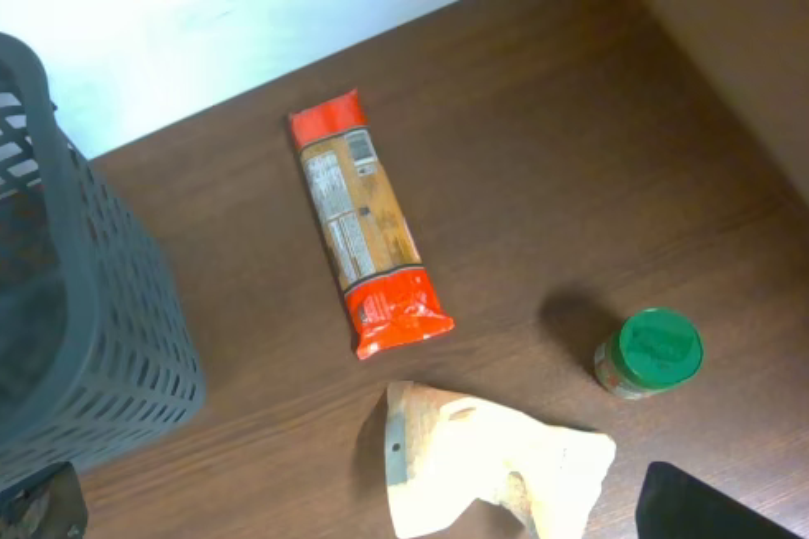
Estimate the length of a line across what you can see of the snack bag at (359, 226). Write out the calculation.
Real size ≈ 8.7 cm
Edge pixels: (325, 240), (400, 211)
Size in the image = √((400 - 325)² + (240 - 211)²) = 80 px
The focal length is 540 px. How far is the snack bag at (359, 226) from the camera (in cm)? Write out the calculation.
Distance from the camera = focal length × real size / size in the image = 540 × 8.7 / 80 = 58.7 cm
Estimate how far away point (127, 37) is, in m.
0.559
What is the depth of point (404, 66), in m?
0.667
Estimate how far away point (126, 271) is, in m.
0.412
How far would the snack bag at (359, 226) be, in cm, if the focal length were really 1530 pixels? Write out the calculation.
Distance from the camera = focal length × real size / size in the image = 1530 × 8.7 / 80 = 166.4 cm
